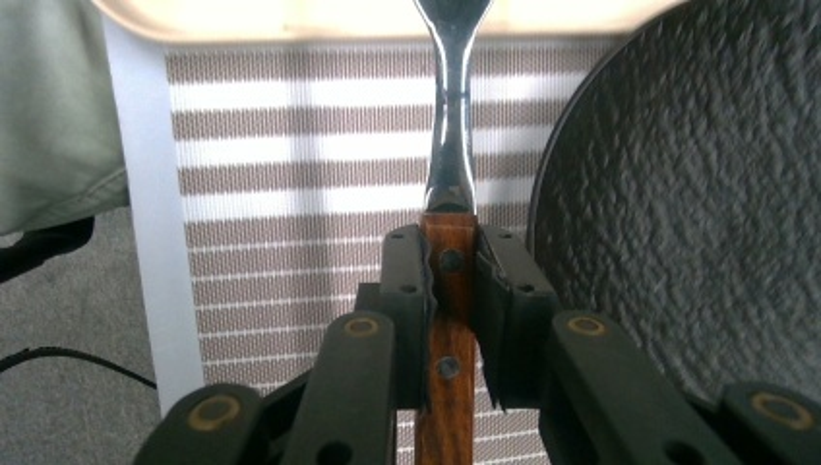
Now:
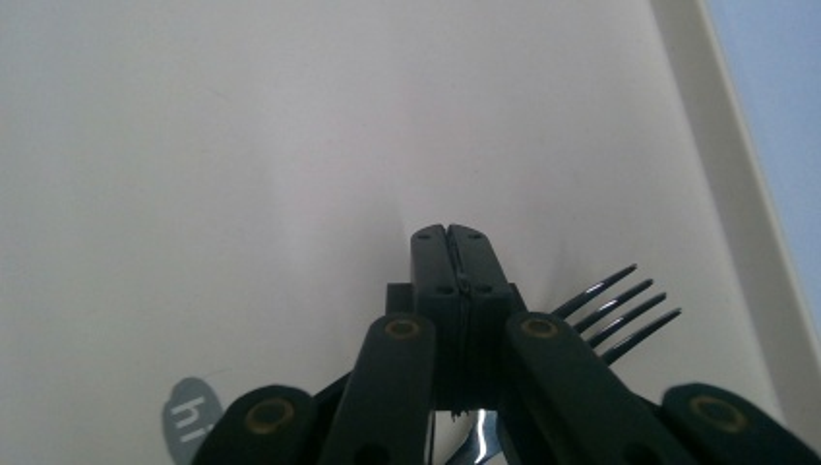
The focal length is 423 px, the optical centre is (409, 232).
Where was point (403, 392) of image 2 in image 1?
on the gripper
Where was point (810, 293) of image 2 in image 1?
out of view
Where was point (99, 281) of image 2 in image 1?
out of view
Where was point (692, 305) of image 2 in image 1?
out of view
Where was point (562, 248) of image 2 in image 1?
out of view
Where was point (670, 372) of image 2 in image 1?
out of view
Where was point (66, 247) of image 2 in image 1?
out of view
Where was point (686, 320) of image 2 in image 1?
out of view
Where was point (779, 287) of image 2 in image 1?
out of view
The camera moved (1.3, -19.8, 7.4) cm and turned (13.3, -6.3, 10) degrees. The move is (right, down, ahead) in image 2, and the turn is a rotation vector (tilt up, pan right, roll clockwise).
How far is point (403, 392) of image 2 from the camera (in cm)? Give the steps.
Match in image 1: it moves with the camera, so can't triangulate
Depth ≈ 5.7 cm
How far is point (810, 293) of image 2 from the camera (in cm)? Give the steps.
Match in image 1: out of view, so can't triangulate
Depth ≈ 13.5 cm
